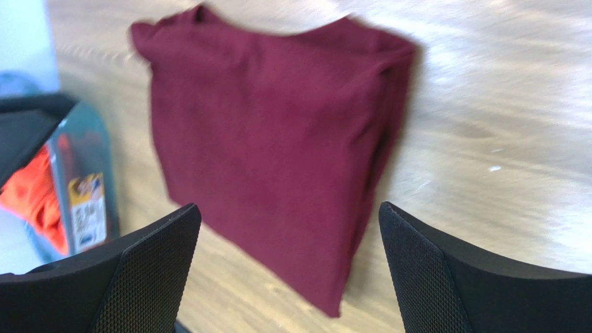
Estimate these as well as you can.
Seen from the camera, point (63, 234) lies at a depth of 18.7 inches.
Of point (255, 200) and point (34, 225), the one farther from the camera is point (34, 225).
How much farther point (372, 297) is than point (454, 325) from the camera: 7.3 inches.
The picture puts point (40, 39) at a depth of 21.1 inches.
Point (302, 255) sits 11.0 inches from the camera.
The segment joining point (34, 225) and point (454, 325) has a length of 24.9 inches.
